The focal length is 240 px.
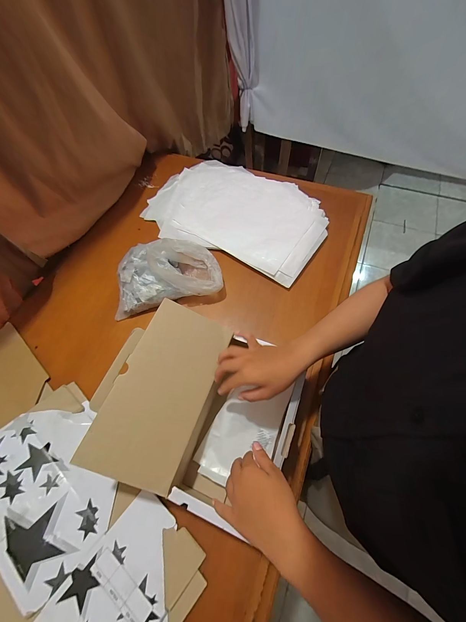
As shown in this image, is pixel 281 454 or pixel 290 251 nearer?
pixel 281 454

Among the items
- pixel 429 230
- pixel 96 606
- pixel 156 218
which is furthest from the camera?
pixel 429 230

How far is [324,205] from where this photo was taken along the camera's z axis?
0.731 metres

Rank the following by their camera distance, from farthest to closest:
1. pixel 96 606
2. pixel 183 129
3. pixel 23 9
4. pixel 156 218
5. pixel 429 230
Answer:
pixel 429 230 > pixel 183 129 > pixel 156 218 > pixel 23 9 > pixel 96 606

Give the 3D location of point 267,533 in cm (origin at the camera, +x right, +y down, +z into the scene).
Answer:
(3.8, 24.7, 26.7)

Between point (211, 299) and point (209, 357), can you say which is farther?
point (211, 299)

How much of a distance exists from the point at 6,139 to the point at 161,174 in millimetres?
424

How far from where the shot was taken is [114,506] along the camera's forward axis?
425mm

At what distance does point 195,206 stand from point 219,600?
0.842 meters

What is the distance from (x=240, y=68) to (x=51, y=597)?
1.450m

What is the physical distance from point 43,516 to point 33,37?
82.0cm

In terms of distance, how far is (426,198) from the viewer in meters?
1.825

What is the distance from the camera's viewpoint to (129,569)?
15.09 inches

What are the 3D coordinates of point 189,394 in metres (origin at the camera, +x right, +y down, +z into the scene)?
(-0.078, 0.149, 0.430)

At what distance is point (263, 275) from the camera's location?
62.0 centimetres

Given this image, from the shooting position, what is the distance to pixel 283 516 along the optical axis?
0.274 meters

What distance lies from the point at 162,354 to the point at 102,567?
1.114 ft

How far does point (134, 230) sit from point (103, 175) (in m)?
0.175

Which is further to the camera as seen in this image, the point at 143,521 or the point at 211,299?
the point at 211,299

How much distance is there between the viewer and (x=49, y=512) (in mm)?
406

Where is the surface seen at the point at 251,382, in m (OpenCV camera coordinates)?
(0.027, 0.105, 0.356)

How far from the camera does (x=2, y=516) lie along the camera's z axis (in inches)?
15.49

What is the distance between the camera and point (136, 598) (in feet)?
1.205
